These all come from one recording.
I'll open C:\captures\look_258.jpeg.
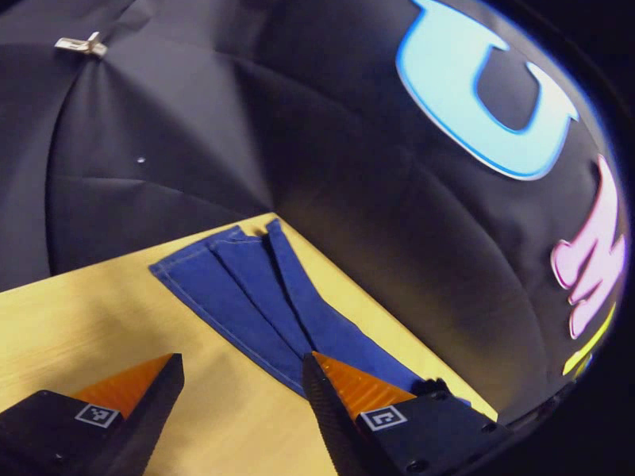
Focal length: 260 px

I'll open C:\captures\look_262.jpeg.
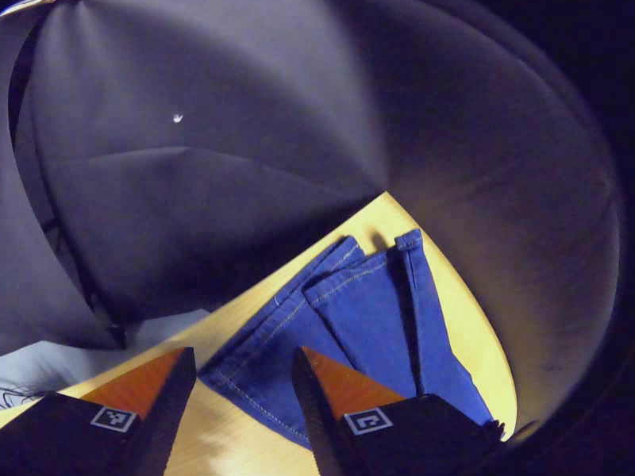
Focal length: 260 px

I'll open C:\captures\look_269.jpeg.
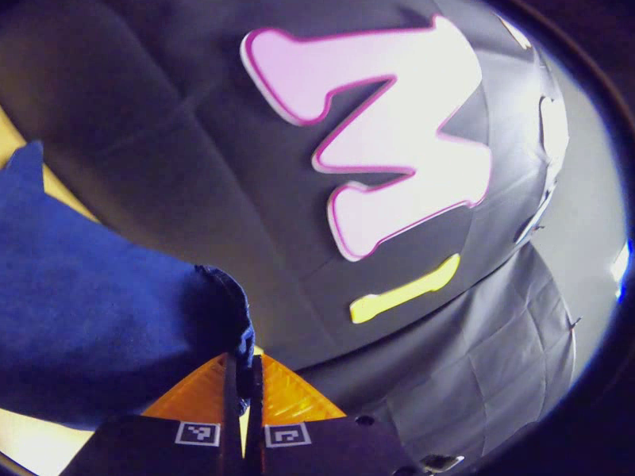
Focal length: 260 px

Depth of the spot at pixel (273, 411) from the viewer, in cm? The depth is 7.1 centimeters.
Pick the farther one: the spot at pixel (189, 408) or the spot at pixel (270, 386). Farther: the spot at pixel (270, 386)
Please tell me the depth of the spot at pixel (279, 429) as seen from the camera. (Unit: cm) 5.7 centimeters.
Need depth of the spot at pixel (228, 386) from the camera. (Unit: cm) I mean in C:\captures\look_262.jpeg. Looks like 13.3 centimeters.
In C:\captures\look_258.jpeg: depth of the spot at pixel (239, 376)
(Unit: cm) The depth is 21.6 centimeters.
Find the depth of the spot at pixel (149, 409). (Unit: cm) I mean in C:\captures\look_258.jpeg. Somewhere near 6.1 centimeters.
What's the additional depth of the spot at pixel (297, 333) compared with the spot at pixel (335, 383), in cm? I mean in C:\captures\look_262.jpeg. 6.3 centimeters more distance.
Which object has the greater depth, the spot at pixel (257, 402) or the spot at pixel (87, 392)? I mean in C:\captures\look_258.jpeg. The spot at pixel (257, 402) is more distant.
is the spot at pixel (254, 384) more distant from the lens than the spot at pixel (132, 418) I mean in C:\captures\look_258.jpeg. Yes
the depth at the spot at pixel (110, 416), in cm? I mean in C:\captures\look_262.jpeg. The camera is 4.4 centimeters from the spot at pixel (110, 416).
